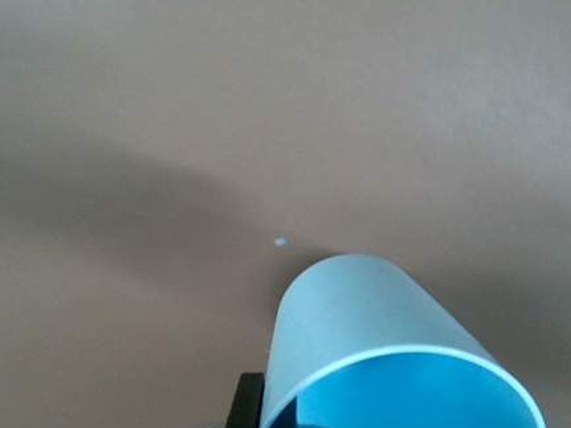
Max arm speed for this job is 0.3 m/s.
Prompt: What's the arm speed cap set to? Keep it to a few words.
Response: 0.3 m/s

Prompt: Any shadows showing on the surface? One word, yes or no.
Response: Yes

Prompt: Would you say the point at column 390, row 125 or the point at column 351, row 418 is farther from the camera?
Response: The point at column 390, row 125.

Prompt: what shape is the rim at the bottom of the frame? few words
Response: Curved, like a circular arc

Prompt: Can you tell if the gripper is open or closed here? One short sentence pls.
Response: I can't tell, since too little of the gripper is in view.

